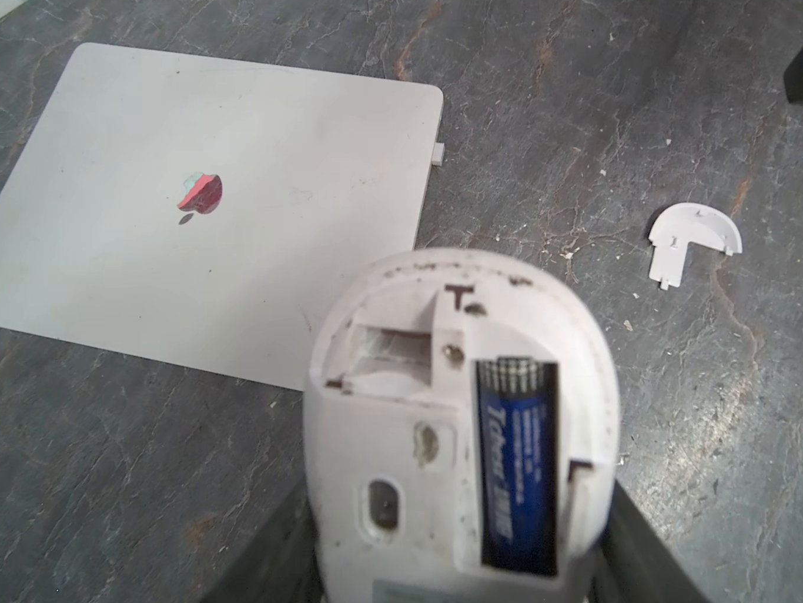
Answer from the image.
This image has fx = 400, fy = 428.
Suppose a lens blur is added that grows stronger with distance from the camera. Which of the wireless mouse receiver or the blue battery located at (518, 463) would be less blurred?
The blue battery.
Taking image rows numbered from the top, is the row of the blue battery located at (518, 463) minus the row of the wireless mouse receiver positive or negative?
Positive.
If you set aside whichever of the wireless mouse receiver and the blue battery located at (518, 463) is farther from the camera, is the wireless mouse receiver what remains?
No.
